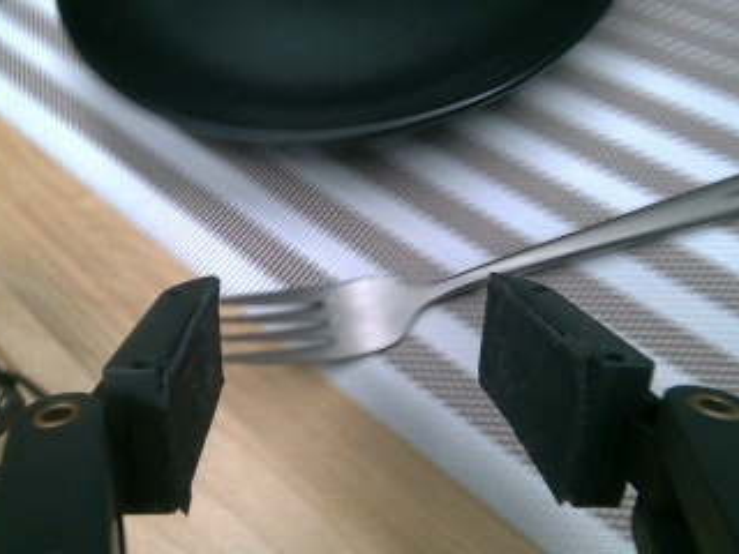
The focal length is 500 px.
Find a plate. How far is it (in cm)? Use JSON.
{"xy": [259, 70], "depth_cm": 18.3}
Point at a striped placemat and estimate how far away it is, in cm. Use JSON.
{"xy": [663, 109], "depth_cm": 16.2}
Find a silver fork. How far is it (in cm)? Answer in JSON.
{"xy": [347, 319], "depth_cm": 15.2}
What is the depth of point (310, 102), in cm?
16.6
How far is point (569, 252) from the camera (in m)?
0.15
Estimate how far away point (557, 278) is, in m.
0.15
